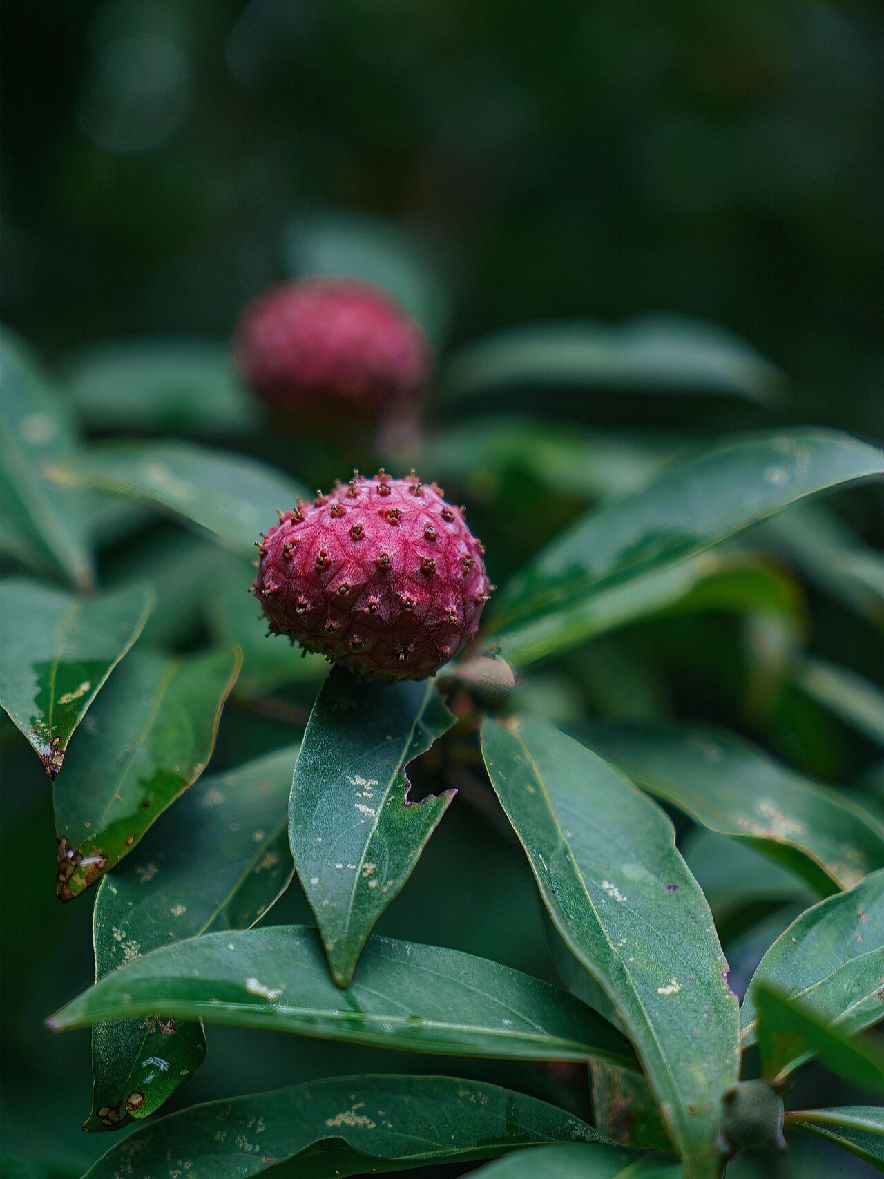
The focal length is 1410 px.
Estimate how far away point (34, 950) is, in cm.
22.9
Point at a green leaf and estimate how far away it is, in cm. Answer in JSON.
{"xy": [369, 1010], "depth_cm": 14.8}
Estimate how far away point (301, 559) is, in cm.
16.9
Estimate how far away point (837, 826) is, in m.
0.194
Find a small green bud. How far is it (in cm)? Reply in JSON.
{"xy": [481, 680], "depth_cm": 18.7}
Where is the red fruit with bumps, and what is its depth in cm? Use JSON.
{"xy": [375, 578], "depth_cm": 16.7}
